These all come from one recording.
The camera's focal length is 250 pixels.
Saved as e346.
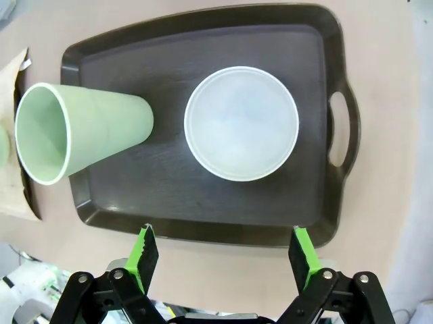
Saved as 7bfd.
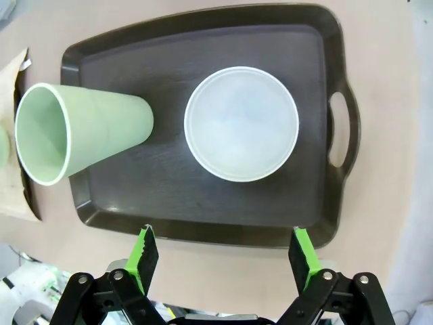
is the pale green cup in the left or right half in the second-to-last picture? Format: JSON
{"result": "left"}
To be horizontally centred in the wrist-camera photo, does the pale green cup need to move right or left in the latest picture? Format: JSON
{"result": "right"}
